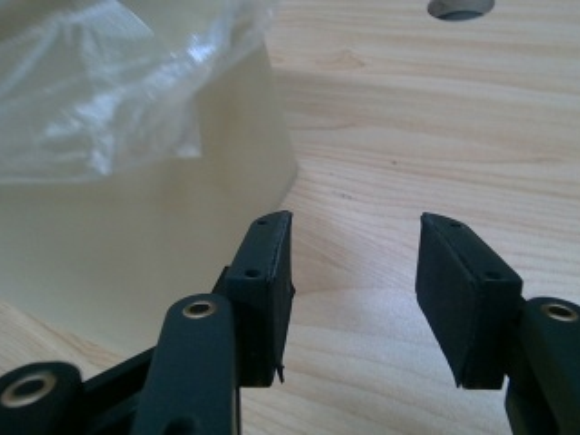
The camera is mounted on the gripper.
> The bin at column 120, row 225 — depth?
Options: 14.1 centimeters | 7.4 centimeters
14.1 centimeters
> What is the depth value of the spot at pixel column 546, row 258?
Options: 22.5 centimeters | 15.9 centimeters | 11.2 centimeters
15.9 centimeters
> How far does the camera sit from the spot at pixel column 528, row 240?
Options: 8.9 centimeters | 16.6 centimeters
16.6 centimeters
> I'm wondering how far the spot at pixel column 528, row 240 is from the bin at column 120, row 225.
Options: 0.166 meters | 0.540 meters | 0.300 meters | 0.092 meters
0.166 meters
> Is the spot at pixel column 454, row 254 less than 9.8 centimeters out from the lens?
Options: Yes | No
Yes
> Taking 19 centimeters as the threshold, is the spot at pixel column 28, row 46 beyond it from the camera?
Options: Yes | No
No
